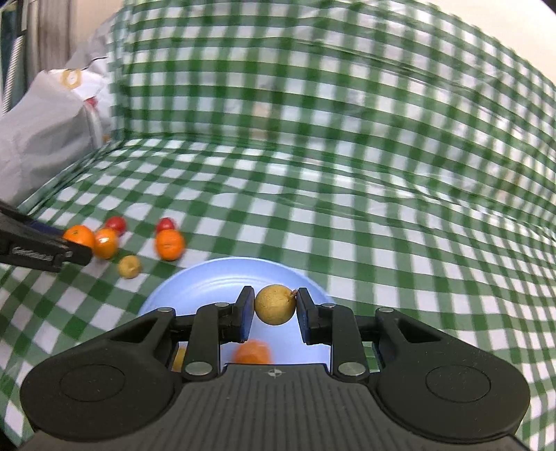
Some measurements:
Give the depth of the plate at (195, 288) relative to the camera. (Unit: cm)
26.4 cm from the camera.
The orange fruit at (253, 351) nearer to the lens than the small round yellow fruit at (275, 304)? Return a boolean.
False
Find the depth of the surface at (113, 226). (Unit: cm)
Roughly 30.5 cm.
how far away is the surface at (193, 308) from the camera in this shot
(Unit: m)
That's 0.251 m.
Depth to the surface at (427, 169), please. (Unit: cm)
That's 49.5 cm.
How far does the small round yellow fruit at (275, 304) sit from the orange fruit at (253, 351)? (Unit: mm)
Approximately 93 mm.
